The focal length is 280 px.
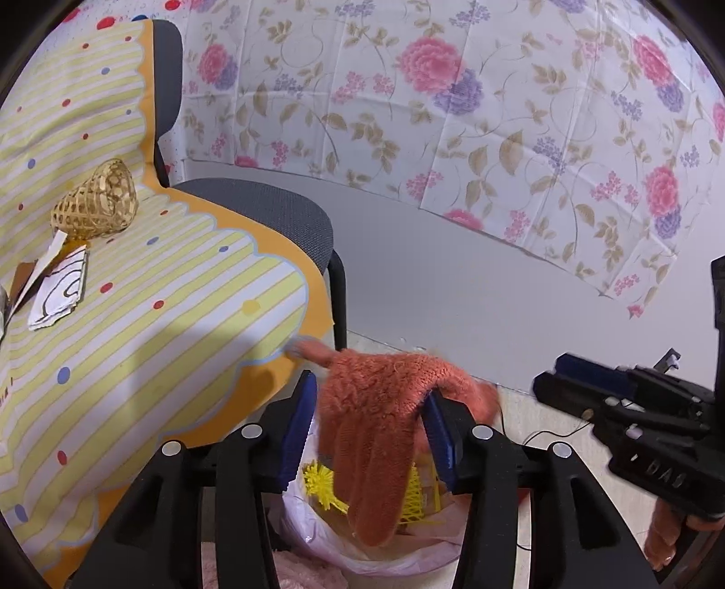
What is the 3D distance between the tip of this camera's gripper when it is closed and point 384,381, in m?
0.019

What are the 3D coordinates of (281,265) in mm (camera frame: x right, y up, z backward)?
(-69, 36, -222)

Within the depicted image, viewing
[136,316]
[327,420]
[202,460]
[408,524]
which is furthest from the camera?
[408,524]

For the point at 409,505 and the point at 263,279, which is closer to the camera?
the point at 263,279

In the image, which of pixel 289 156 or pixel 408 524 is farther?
pixel 289 156

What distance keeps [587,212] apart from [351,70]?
1.635 ft

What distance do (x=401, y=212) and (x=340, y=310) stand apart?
0.267 meters

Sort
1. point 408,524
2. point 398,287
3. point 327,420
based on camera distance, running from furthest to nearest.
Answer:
point 398,287, point 408,524, point 327,420

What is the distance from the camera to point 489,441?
0.228 feet

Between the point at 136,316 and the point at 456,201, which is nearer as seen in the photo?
the point at 136,316

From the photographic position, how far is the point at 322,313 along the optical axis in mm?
249

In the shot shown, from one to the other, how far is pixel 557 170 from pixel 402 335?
54.5 cm

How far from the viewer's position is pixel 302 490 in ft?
0.880

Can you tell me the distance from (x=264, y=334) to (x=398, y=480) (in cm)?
13.8

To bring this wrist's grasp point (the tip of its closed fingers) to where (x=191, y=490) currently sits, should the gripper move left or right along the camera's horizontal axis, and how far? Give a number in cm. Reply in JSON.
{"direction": "left", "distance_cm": 4.8}

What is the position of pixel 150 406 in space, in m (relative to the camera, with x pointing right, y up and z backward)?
(-0.131, -0.060, -0.125)

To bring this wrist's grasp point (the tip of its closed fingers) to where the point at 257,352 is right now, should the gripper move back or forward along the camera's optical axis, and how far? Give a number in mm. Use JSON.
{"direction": "forward", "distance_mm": 55}

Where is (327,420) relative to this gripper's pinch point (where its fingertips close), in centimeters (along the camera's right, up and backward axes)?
(-1.7, -1.6, 1.1)

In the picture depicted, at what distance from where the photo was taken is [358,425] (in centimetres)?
11.1

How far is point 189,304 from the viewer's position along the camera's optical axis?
0.580 feet

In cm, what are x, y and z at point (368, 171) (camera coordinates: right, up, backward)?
(0.7, 25.9, -48.6)

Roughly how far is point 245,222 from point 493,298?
51.0 cm

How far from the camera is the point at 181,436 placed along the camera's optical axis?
5.41 inches

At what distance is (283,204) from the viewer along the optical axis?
0.293m

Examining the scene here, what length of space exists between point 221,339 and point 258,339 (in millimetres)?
28

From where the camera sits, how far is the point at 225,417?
0.165 metres

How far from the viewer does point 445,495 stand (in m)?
0.348
